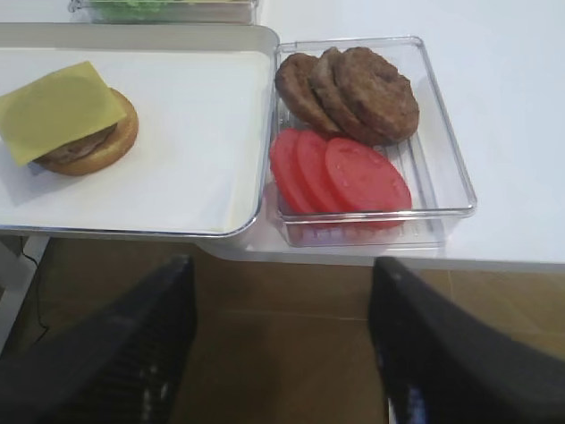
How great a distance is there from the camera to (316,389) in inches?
41.05

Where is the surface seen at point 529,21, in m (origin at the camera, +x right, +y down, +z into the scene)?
(0.273, -0.210, 0.479)

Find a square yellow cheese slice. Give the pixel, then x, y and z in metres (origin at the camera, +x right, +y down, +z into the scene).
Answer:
[56, 108], at (-0.186, -0.085, 0.362)

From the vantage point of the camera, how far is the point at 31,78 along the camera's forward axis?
44.8cm

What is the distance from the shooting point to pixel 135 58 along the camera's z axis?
1.515 feet

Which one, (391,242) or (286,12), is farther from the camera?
(286,12)

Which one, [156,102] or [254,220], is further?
[156,102]

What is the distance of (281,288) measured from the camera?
118.2cm

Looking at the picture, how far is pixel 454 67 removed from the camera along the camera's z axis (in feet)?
1.443

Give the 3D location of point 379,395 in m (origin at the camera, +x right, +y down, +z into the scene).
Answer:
(0.224, 0.424, 1.028)

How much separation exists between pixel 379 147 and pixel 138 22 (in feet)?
0.944

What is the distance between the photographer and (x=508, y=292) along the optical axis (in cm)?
112.0

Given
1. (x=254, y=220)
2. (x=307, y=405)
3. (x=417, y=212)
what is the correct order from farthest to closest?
(x=307, y=405)
(x=254, y=220)
(x=417, y=212)

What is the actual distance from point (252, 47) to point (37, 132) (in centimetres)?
22.6

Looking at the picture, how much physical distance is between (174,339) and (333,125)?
0.270m

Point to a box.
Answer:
(448, 159)

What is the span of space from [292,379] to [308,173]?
0.869 metres

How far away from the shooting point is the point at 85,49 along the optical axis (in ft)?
1.548

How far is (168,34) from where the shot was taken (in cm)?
45.6
